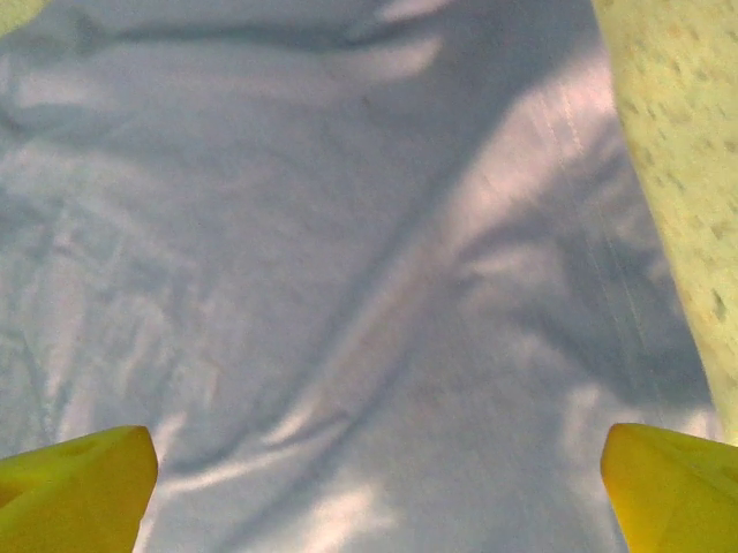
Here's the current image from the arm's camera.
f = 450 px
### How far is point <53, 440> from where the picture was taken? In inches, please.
roughly 12.9 in

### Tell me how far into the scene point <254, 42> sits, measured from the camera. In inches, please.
roughly 8.3 in

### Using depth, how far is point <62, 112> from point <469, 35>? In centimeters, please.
roughly 26.0 cm

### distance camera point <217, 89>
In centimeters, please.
roughly 22.5 cm

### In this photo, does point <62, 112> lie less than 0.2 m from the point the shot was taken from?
no

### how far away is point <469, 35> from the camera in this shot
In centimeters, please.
roughly 16.8 cm

